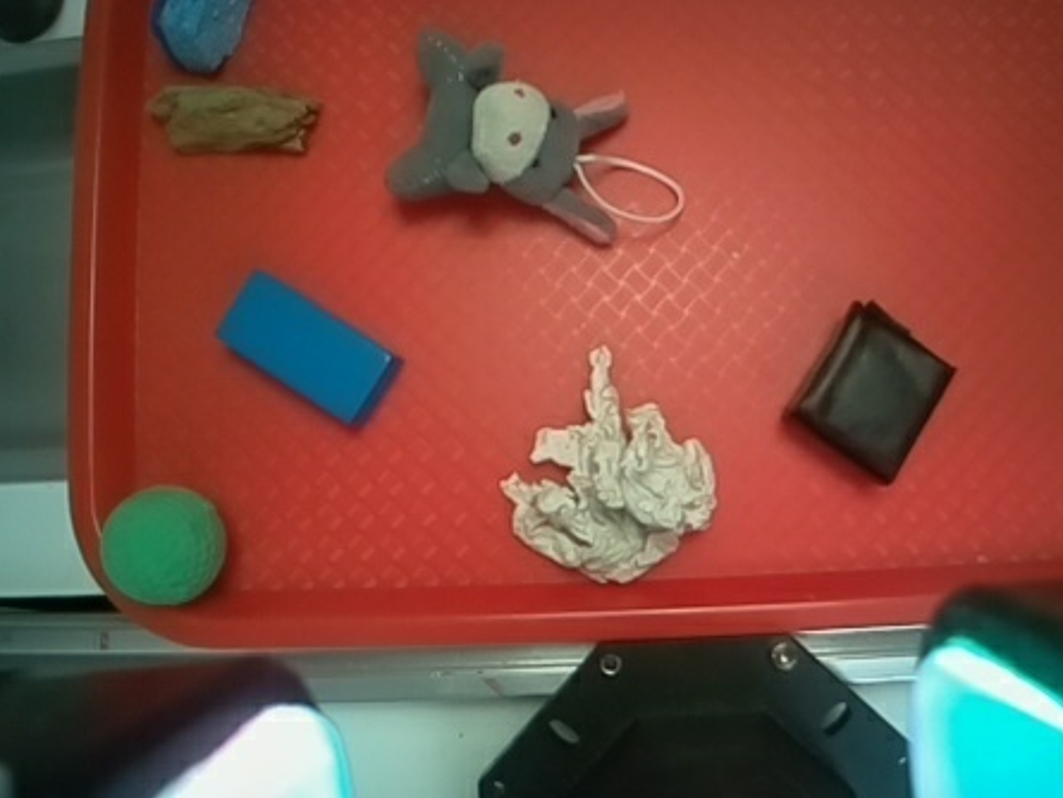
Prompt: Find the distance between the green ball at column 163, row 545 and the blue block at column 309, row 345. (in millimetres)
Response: 83 millimetres

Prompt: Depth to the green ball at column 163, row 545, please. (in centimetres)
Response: 25.3 centimetres

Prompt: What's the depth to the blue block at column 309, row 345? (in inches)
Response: 11.0 inches

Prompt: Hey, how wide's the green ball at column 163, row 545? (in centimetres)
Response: 4.0 centimetres

